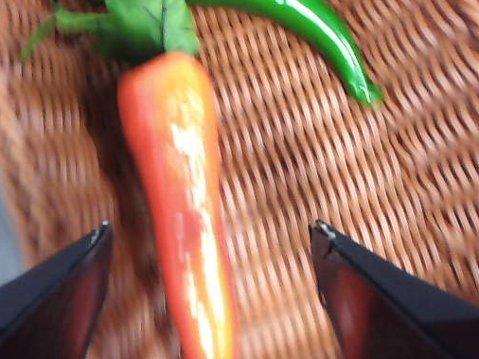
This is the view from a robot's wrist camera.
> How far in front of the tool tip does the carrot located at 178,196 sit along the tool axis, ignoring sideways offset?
around 1.4 in
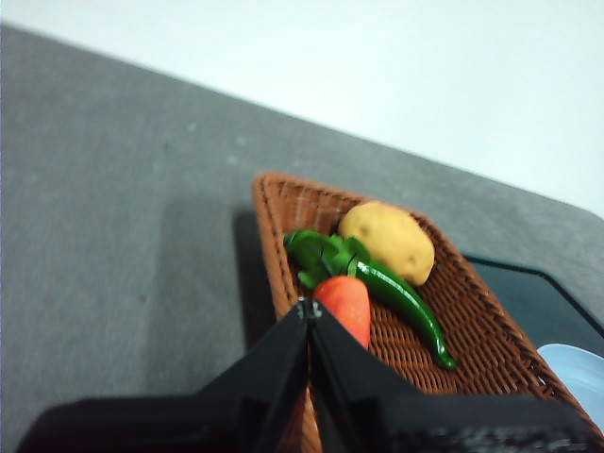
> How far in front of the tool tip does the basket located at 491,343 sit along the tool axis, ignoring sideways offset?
around 6.2 in
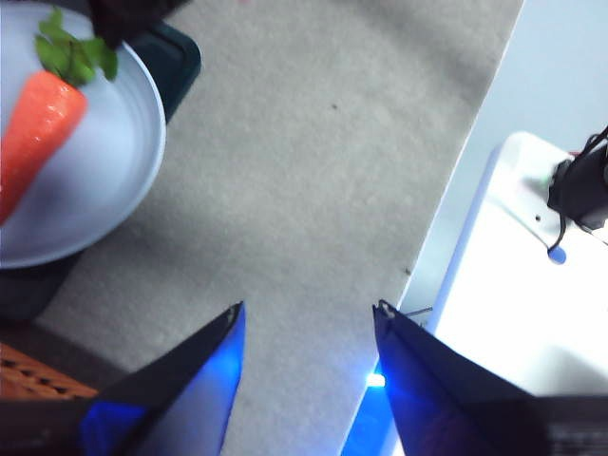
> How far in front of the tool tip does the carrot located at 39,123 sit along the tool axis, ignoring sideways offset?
around 7.4 in
